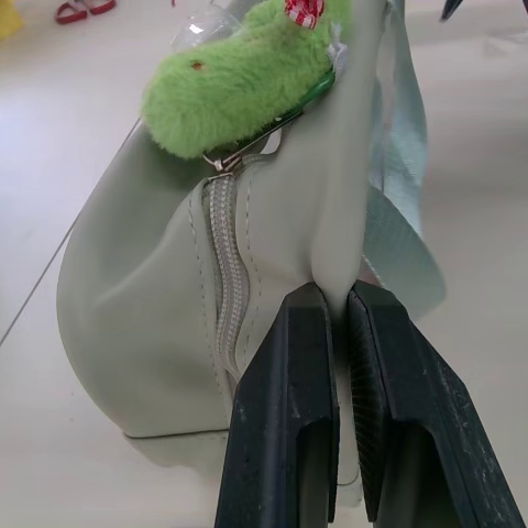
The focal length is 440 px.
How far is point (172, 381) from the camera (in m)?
0.13
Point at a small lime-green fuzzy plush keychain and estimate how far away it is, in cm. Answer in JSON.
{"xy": [219, 92], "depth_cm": 10.7}
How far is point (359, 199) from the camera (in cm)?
9.9
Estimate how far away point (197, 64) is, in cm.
10.9
